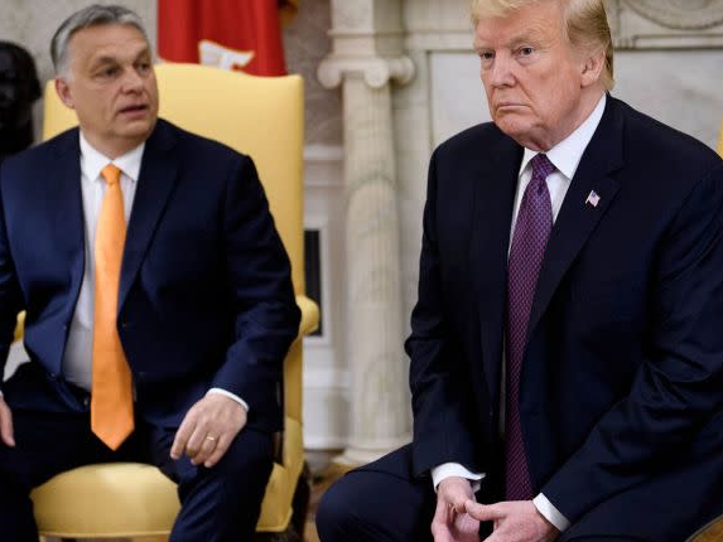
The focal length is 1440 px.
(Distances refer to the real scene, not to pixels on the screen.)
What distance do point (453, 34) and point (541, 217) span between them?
2192 millimetres

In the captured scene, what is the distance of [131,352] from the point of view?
9.13ft

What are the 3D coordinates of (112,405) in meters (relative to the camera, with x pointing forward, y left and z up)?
(2.77, 0.48, -0.26)

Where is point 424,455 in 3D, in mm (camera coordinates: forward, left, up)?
(2313, -102, -298)

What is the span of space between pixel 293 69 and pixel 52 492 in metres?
2.28

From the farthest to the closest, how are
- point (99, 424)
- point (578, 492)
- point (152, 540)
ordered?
point (152, 540) > point (99, 424) > point (578, 492)

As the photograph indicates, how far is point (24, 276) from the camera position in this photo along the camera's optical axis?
286 centimetres

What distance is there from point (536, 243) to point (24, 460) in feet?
3.50

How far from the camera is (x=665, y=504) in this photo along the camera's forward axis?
214 centimetres

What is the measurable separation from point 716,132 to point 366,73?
1.05 m

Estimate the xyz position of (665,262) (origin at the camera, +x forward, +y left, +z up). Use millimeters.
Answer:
(2202, -466, 13)

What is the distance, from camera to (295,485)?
120 inches

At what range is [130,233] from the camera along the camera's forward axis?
2.83 metres

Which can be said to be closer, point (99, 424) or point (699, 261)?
point (699, 261)

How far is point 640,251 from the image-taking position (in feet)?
7.23

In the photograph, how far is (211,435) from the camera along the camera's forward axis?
2.61 metres

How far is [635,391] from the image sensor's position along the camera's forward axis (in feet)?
7.17

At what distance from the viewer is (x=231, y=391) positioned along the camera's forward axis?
106 inches

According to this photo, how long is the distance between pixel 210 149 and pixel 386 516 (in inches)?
37.7

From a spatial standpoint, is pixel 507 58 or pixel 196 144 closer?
pixel 507 58

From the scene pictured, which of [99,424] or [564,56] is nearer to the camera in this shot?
[564,56]

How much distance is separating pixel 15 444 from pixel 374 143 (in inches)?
76.9

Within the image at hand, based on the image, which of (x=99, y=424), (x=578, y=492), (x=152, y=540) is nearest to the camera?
(x=578, y=492)
